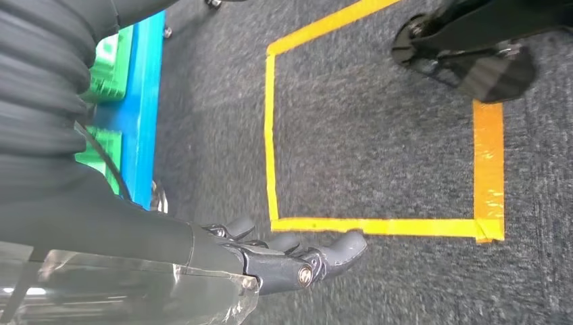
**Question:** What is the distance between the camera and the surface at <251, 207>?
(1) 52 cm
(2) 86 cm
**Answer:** (2) 86 cm

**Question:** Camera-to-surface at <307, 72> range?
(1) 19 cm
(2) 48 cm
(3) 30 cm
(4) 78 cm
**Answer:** (4) 78 cm

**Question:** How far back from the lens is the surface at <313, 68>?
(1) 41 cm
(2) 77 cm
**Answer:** (2) 77 cm

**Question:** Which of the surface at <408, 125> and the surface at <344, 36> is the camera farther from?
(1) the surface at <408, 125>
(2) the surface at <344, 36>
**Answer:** (2) the surface at <344, 36>

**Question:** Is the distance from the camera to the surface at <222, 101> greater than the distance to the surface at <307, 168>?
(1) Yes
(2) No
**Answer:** (1) Yes

